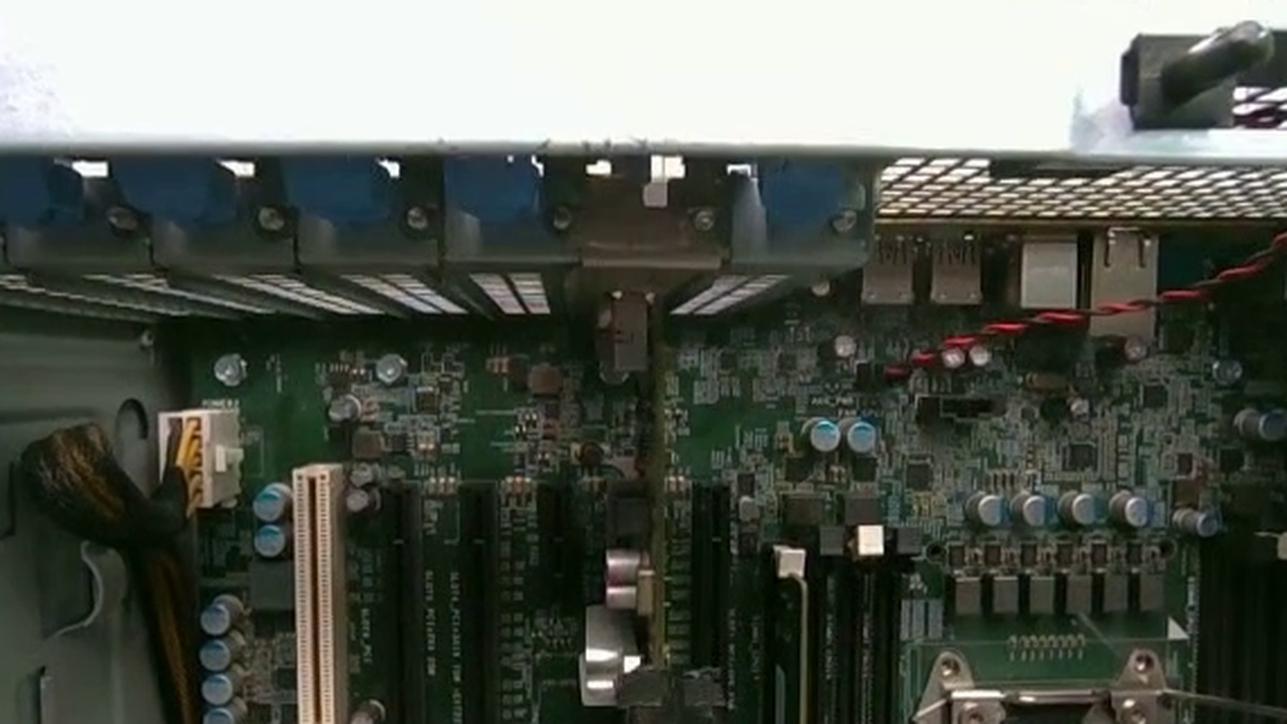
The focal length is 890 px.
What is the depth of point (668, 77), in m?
0.085
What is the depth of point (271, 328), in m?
0.231
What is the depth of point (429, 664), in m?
0.237
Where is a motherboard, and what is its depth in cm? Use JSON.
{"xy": [934, 564], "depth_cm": 24.3}
